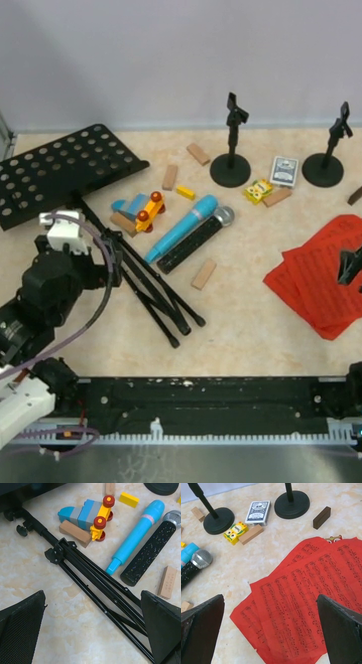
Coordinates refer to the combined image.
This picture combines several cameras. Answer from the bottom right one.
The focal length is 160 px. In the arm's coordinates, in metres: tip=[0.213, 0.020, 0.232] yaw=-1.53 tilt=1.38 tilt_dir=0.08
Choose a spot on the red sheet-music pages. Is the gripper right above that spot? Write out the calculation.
Red sheet-music pages: pixel (326, 588)
Spot straight below the gripper: (297, 634)
Gap right in the image ≈ 0.071 m
Gap up in the image ≈ 0.094 m
Image right, in the arm's axes = (cos(yaw), sin(yaw)) = (cos(-1.53), sin(-1.53)) = (0.041, -0.999)
Image up, in the arm's axes = (-sin(yaw), cos(yaw)) = (0.999, 0.041)
Move = gap right · image right + gap up · image up = 0.071 · (0.041, -0.999) + 0.094 · (0.999, 0.041) = (0.097, -0.067) m
Target = tip + move = (0.213, 0.020) + (0.097, -0.067) = (0.310, -0.047) m
Distance to move = √(0.097² + (-0.067)²) = 0.118 m
Lined up (within 0.02 m)? 0.118 ≥ 0.02, so no
